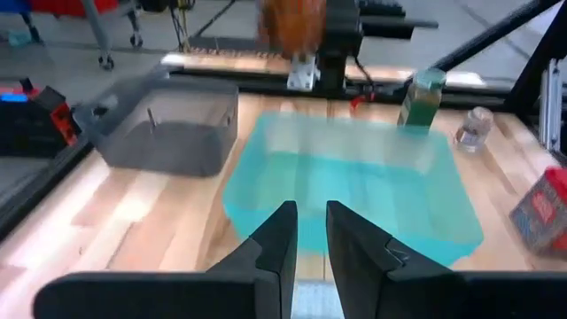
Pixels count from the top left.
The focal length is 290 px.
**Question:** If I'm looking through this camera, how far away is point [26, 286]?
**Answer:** roughly 28.4cm

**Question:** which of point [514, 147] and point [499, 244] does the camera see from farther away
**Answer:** point [514, 147]

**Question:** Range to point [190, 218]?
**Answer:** roughly 35.1cm

